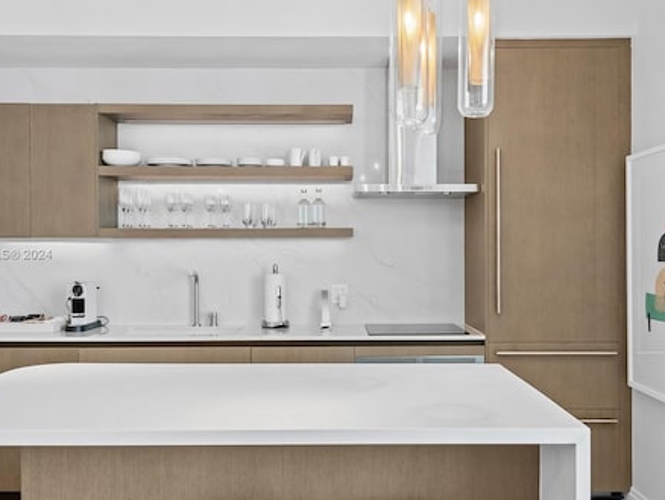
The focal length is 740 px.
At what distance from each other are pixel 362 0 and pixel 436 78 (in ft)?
6.82

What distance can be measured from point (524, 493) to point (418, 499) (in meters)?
0.33

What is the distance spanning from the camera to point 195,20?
380 cm

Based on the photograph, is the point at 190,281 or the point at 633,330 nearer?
the point at 633,330

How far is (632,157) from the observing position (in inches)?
144

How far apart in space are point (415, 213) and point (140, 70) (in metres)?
1.86

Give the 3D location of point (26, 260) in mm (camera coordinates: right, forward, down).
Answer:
(-1847, 4496, 64)

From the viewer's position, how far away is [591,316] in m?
3.84

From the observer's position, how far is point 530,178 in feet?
12.6

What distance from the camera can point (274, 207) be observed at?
176 inches

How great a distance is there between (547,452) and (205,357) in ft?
6.98

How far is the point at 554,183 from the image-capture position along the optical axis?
3851mm

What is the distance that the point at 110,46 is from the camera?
156 inches

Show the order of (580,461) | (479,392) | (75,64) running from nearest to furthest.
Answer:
(580,461), (479,392), (75,64)

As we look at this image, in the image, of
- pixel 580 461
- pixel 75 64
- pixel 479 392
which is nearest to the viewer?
pixel 580 461

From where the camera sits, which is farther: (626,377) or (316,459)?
(626,377)

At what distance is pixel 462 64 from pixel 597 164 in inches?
90.3

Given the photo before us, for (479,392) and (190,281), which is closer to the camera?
(479,392)

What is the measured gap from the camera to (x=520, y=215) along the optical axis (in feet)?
12.7

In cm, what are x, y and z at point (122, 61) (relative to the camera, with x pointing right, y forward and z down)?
(-121, 428, -108)

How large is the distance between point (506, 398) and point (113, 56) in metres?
3.08

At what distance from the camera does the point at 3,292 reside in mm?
4500

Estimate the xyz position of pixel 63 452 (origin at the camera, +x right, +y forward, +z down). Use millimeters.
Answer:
(-793, 2185, 594)
